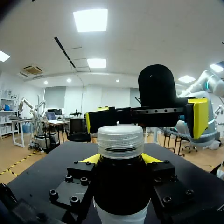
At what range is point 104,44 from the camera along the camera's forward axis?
1609 millimetres

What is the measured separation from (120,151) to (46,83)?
4179 millimetres

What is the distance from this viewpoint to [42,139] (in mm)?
1611

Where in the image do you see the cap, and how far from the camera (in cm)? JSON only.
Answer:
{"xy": [120, 140], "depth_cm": 7.8}

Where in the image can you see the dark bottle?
(120, 196)

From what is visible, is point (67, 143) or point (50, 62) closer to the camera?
point (67, 143)

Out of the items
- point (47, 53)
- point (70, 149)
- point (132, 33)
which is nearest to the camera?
point (70, 149)

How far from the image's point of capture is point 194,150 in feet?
6.606

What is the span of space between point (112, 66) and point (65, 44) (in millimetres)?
1397

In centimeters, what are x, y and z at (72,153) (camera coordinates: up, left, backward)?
(-20.4, 20.0, -43.1)

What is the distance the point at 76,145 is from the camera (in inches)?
21.76

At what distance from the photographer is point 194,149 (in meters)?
2.106

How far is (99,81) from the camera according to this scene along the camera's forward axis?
325.6cm

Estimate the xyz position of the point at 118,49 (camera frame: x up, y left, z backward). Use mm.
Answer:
(1308, -120, -1776)

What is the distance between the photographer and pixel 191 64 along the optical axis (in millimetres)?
1718

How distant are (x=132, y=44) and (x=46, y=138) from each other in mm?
2509

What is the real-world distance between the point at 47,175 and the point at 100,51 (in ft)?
7.255

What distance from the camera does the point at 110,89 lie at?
3.668 meters

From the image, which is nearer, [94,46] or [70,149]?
[70,149]
